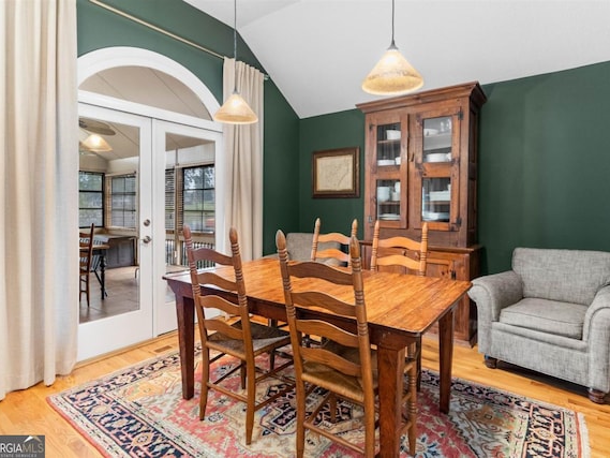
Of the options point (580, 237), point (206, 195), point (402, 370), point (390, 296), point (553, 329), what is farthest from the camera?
point (206, 195)

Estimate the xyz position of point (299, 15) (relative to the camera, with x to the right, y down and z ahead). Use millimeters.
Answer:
(-50, -2140, 3545)

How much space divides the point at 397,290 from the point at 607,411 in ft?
5.02

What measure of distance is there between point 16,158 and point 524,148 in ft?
13.1

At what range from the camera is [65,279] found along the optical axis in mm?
2618

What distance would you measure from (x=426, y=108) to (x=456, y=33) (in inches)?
26.4

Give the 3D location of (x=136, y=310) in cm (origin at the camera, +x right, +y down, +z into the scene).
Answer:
(-150, 73, 323)

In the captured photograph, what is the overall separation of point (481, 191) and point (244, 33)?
10.1ft

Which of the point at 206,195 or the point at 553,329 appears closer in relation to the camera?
the point at 553,329

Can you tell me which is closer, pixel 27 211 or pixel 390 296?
pixel 390 296

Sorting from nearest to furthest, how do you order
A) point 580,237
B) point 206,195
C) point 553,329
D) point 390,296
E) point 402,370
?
point 402,370 → point 390,296 → point 553,329 → point 580,237 → point 206,195

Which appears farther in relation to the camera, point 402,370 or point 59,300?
point 59,300

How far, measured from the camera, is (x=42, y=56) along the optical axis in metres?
2.46

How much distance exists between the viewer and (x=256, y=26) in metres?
3.84

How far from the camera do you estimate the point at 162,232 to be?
3386mm

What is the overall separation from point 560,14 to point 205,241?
3.77 meters

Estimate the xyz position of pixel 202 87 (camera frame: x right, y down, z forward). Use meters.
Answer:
(-1.03, -1.42, 3.60)

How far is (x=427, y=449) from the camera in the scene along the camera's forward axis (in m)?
1.74

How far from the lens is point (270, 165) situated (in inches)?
175

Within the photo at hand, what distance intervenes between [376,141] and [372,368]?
259 cm

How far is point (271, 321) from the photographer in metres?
2.91

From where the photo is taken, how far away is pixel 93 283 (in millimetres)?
3008

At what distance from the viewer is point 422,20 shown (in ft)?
10.3
